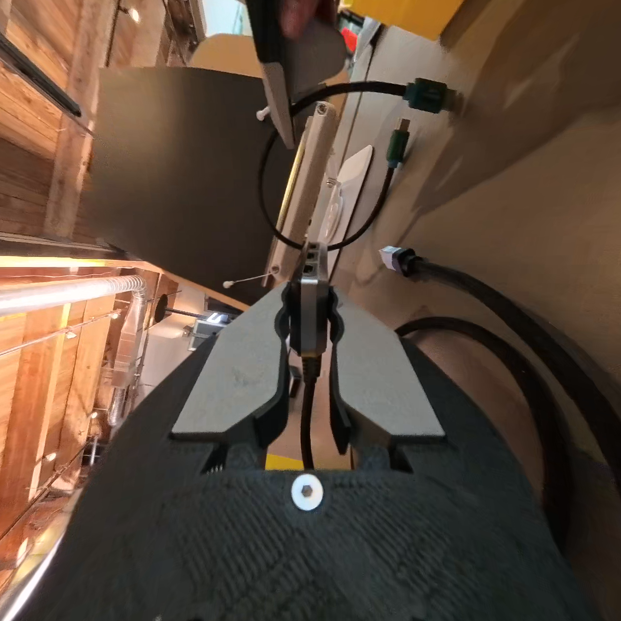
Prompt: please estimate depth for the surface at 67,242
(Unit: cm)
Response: The z-distance from the camera to the surface at 67,242 is 340.2 cm.

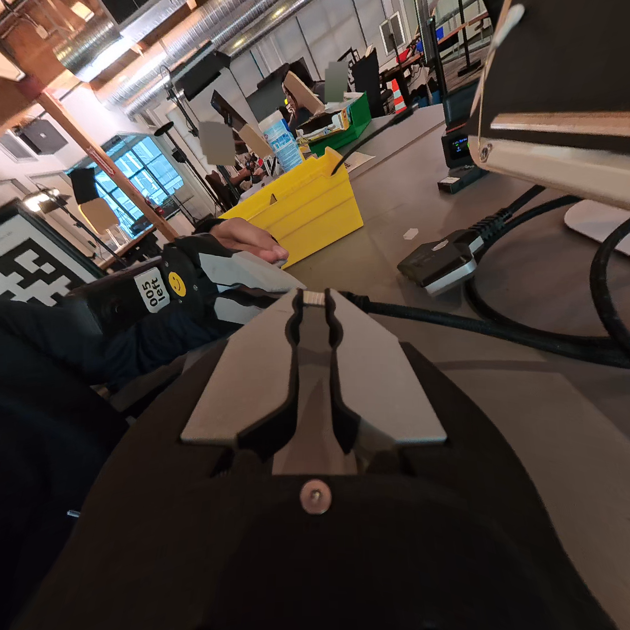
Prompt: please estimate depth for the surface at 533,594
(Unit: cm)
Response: The z-distance from the camera to the surface at 533,594 is 3.9 cm.

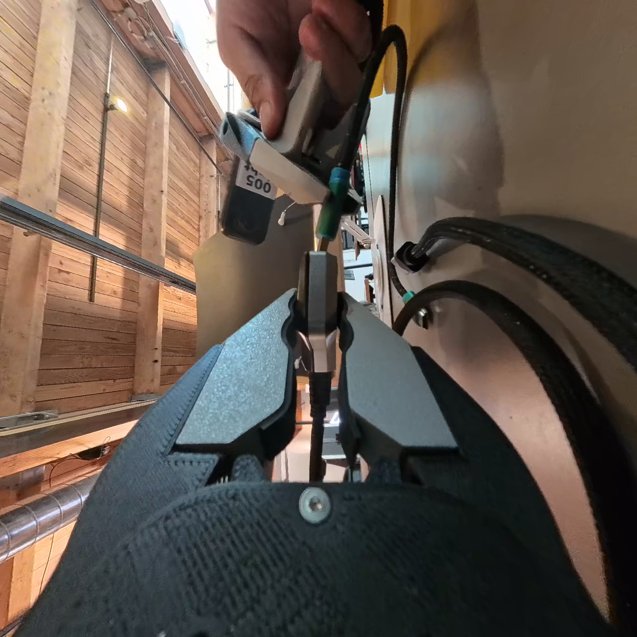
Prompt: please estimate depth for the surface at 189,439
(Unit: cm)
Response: The z-distance from the camera to the surface at 189,439 is 6.5 cm.

